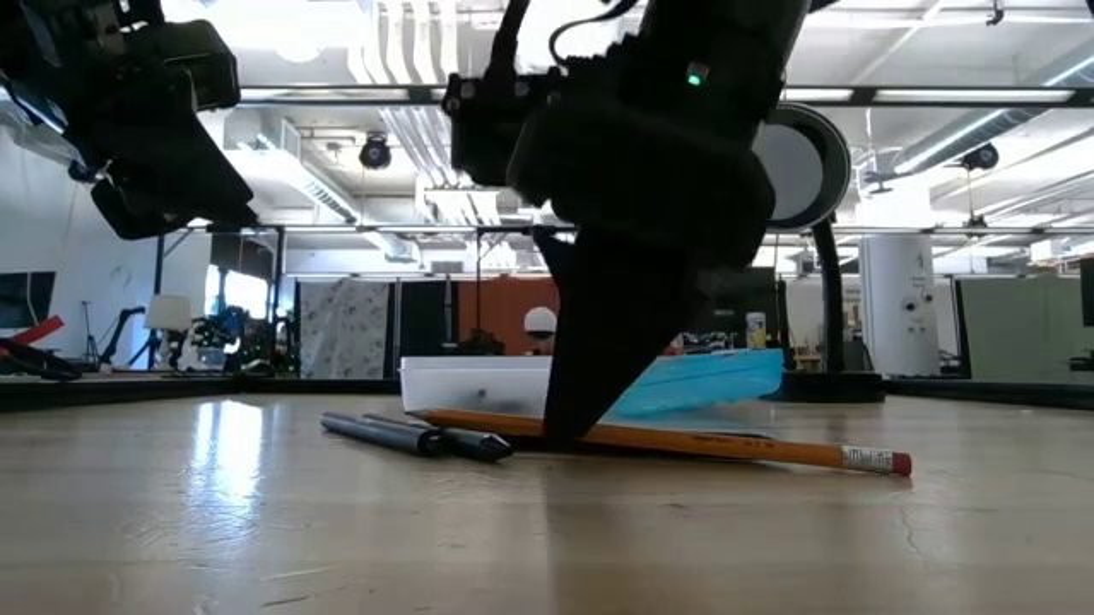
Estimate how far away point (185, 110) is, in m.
0.318
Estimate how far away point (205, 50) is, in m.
0.352
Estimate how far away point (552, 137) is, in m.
0.126
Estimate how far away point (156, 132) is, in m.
0.311
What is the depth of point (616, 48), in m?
0.195
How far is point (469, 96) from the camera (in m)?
0.183
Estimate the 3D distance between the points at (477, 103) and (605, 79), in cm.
4.5
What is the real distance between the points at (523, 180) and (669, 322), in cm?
7.3
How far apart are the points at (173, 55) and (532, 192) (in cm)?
33.5
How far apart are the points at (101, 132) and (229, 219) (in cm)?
7.3
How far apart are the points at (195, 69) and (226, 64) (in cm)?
1.9
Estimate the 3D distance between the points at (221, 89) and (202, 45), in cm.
3.4
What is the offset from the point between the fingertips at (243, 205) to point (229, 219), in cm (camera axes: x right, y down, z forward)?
-1.1, 0.7, 0.4
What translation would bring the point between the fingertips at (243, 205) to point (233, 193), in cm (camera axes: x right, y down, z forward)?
0.1, -0.5, -1.3
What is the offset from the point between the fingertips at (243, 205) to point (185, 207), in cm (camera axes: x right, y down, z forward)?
-3.7, 0.0, 0.3
